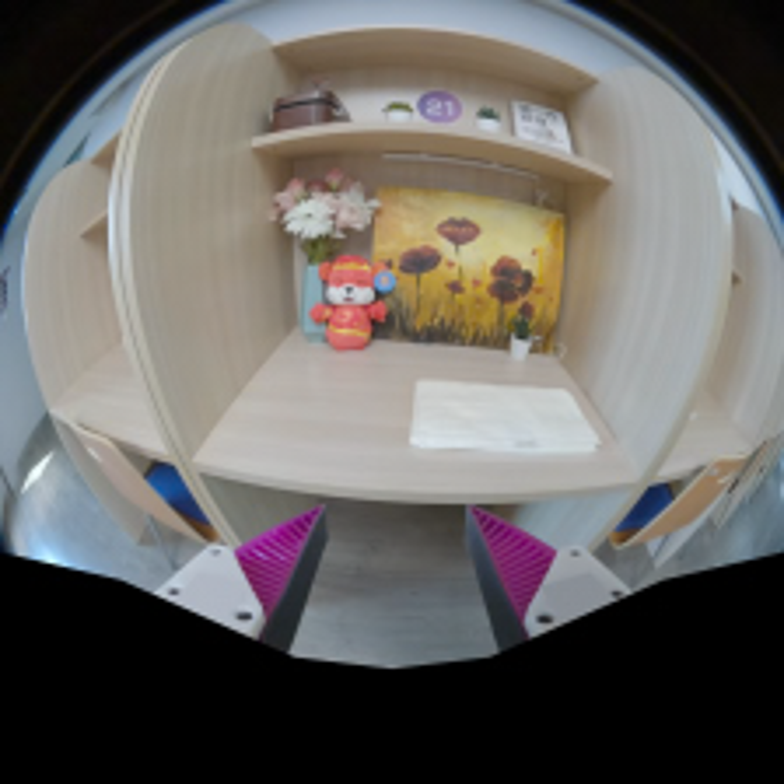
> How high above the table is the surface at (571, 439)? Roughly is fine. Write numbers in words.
seventeen millimetres
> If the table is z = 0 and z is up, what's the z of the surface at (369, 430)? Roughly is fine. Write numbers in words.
zero millimetres
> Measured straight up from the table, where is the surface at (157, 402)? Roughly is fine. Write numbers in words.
one hundred sixteen millimetres
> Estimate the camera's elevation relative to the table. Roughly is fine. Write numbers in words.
three hundred twenty-two millimetres
